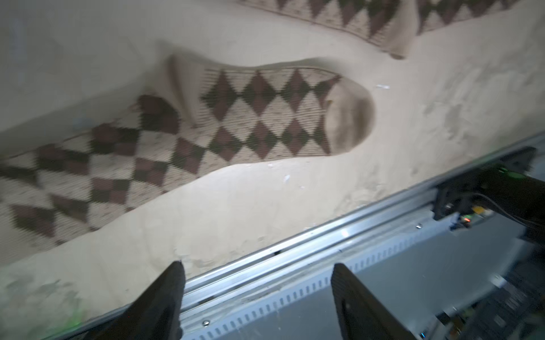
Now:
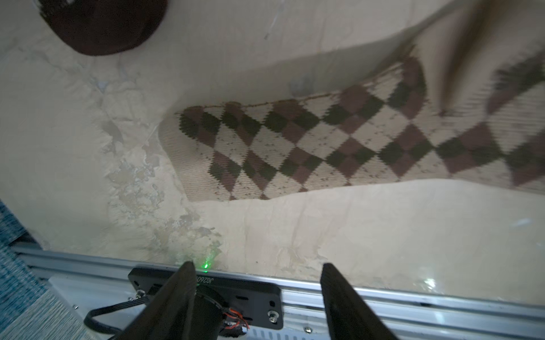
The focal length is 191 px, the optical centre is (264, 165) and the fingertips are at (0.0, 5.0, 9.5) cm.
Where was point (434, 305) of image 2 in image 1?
[282, 249]
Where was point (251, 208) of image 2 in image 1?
[90, 243]
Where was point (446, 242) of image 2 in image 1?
[257, 206]
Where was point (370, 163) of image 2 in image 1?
[170, 171]
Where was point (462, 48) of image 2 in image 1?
[174, 86]
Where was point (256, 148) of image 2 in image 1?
[52, 189]
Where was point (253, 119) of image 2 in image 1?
[21, 167]
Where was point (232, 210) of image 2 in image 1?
[70, 252]
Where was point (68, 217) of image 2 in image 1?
out of view
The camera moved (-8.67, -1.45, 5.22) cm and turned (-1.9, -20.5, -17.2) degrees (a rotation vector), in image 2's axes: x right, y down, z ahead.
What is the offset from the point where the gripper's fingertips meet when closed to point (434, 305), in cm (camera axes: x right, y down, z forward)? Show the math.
Match in image 1: (282, 249)
Lens distortion: small
With the camera's turn undone = (282, 249) rotated by (1.9, 20.5, 17.2) degrees = (327, 260)
Shift in x = 327 - 434 = -107 px
Pixels from centre = 327 - 264 = 63 px
Depth = (focal length × move right - pixels from centre × move ahead) / shift = (191 × (-8.67) - 63 × 5.22) / (-107) = (-1655.97 - 328.86) / (-107) = -1984.83 / (-107) = 18.5 cm
Right of the camera ≈ 16.5 cm
Down from the camera ≈ 12.7 cm
Offset = (right, down, depth) - fingertips = (16.5, 12.7, 18.5) - (0.0, 5.0, 9.5) = (16.5, 7.7, 9.0) cm
Between the fingers? no
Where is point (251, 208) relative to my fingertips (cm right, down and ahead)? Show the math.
Match in image 1: (90, 243)
Lens distortion: small
With the camera's turn undone = (90, 243) rotated by (1.9, 20.5, 17.2) degrees = (178, 186)
Shift in x = 178 - 251 = -73 px
Pixels from centre = 178 - 264 = -86 px
Depth = (focal length × move right - pixels from centre × move ahead) / shift = (191 × (-8.67) - (-86) × 5.22) / (-73) = (-1655.97 - (-448.92)) / (-73) = -1207.05 / (-73) = 16.5 cm
Right of the camera ≈ -1.2 cm
Down from the camera ≈ 3.5 cm
Offset = (right, down, depth) - fingertips = (-1.2, 3.5, 16.5) - (0.0, 5.0, 9.5) = (-1.2, -1.5, 7.0) cm
Between the fingers? no
